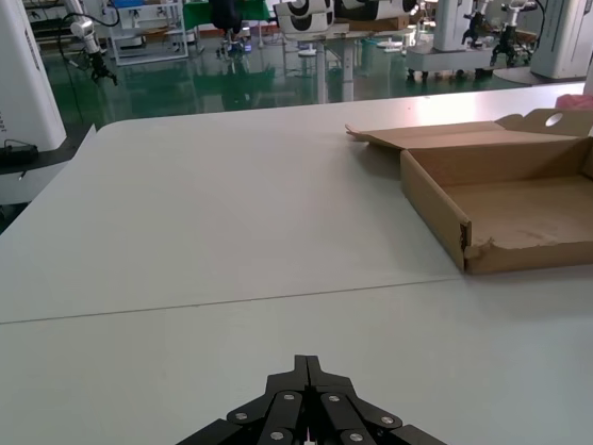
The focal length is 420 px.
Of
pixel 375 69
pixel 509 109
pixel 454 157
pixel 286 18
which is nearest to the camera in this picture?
pixel 454 157

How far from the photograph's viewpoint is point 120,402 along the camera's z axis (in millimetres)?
287

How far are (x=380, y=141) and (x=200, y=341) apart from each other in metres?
0.373

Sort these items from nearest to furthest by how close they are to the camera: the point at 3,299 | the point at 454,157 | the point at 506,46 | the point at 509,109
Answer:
the point at 3,299, the point at 454,157, the point at 509,109, the point at 506,46

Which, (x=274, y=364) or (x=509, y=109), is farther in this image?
(x=509, y=109)

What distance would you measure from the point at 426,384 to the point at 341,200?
10.70 inches

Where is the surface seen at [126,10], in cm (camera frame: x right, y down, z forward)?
(-195.2, -243.4, 463.3)

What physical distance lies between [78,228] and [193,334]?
25.1 centimetres

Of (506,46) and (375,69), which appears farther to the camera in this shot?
(375,69)

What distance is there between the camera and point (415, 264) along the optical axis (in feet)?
1.331

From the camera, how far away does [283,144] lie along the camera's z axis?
0.706 metres

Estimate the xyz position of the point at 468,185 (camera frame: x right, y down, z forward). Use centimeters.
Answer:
(21.7, -4.6, 53.2)

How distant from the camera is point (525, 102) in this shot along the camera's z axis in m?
0.846

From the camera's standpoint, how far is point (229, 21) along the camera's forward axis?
14.425ft

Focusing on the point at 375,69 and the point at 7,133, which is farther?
the point at 375,69

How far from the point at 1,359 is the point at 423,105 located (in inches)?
32.01

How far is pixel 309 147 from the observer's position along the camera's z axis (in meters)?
0.684

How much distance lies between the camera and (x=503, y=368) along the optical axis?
0.300 metres

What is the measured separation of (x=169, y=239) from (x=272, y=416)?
383 millimetres

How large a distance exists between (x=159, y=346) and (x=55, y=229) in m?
0.261

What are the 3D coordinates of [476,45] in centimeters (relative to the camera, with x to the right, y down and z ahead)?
(152.1, -149.9, 352.4)

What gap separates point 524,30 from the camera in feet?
11.999

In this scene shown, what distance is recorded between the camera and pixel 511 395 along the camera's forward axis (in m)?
0.282
